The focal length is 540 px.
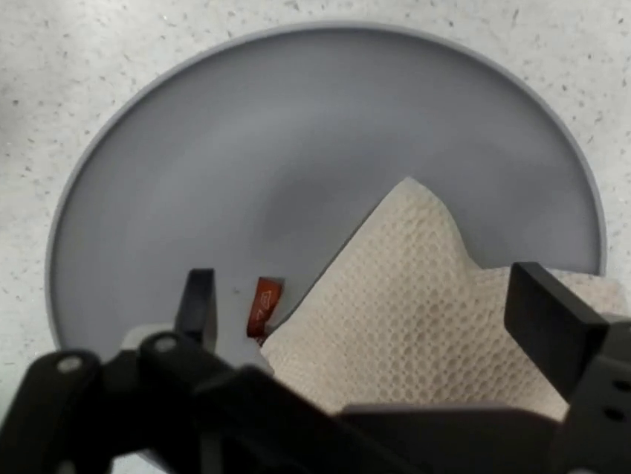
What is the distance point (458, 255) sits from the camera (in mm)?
241

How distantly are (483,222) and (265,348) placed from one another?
12.3 centimetres

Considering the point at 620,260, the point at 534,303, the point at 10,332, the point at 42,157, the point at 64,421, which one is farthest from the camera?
the point at 620,260

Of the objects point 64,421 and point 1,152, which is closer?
point 64,421

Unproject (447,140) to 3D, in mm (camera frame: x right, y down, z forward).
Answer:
(58, -43, 246)

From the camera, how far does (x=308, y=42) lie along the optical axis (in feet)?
0.712

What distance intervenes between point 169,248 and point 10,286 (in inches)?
3.31

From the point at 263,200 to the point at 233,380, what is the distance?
163mm

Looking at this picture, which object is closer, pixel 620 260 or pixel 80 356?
pixel 80 356

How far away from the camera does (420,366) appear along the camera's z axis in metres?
0.239

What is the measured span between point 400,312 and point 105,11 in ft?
0.576

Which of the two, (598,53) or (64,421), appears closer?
(64,421)

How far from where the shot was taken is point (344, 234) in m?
0.264

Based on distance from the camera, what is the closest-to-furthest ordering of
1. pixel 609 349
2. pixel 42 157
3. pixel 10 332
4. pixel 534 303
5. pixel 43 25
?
pixel 609 349, pixel 534 303, pixel 43 25, pixel 42 157, pixel 10 332

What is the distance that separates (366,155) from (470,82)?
5.2 centimetres

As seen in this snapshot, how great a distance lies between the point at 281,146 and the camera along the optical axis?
0.241m

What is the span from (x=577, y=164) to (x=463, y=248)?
0.060 metres

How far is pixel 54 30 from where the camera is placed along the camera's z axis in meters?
0.212

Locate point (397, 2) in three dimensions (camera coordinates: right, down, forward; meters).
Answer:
(0.033, -0.096, 0.225)

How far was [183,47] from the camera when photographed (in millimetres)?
221

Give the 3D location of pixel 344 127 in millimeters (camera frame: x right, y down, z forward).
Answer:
(12, -48, 240)

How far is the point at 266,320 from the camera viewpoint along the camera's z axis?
275 millimetres

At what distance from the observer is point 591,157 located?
0.265 m
